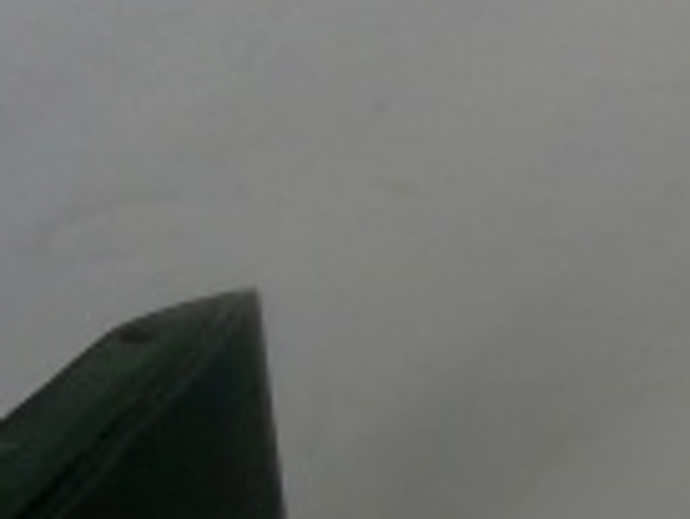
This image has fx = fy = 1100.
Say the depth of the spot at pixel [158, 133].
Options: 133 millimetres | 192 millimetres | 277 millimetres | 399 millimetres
192 millimetres
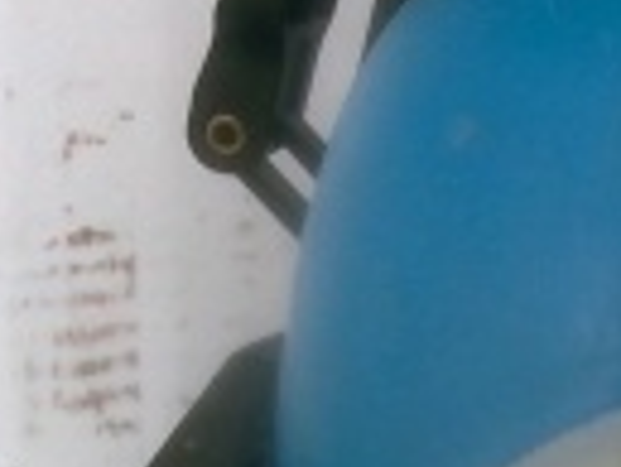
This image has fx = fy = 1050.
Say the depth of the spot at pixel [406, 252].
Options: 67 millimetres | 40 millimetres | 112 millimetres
67 millimetres
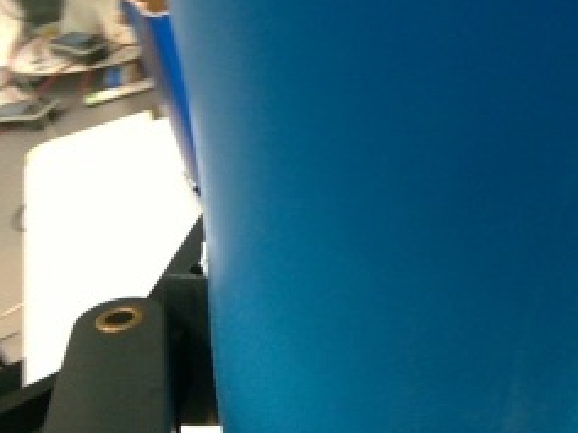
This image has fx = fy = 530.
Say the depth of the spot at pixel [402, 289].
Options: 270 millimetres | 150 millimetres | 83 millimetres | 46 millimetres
46 millimetres
